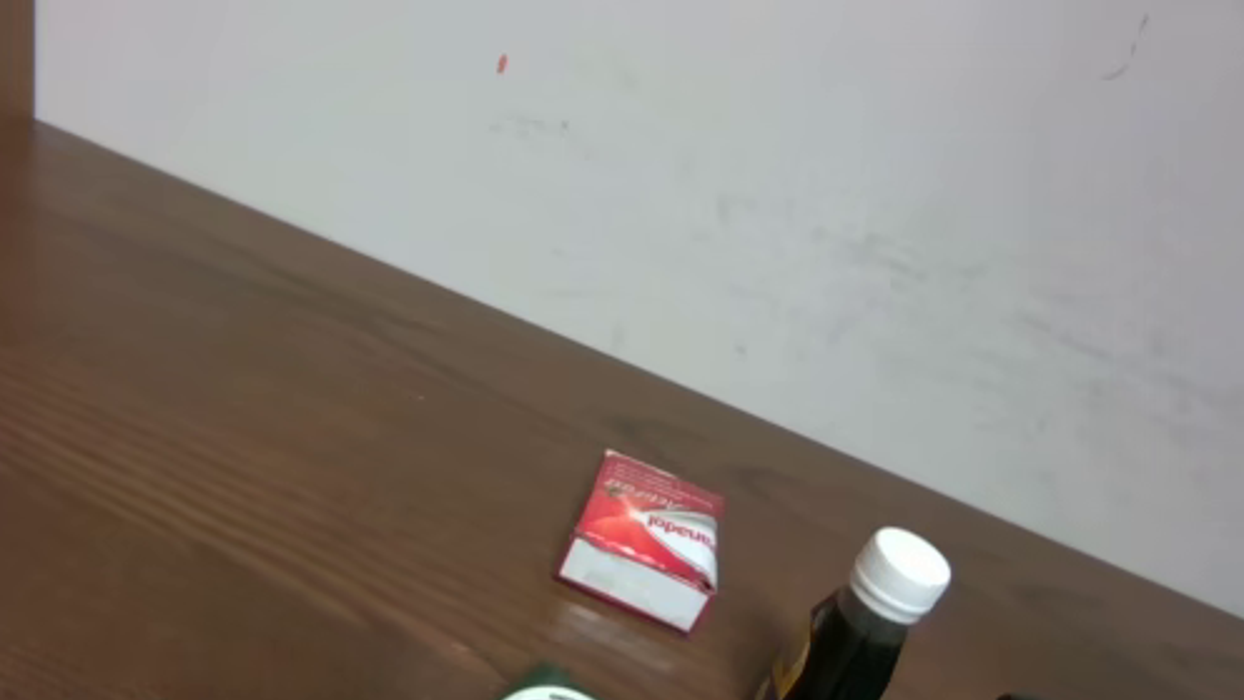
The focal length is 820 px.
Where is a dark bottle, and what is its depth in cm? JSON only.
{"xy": [816, 693], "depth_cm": 29.9}
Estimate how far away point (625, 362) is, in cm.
61.2
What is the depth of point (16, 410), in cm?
35.8
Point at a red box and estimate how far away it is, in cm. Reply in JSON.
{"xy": [638, 555], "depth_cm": 36.6}
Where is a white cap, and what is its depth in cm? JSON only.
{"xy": [901, 568], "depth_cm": 27.7}
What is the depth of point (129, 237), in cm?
52.2
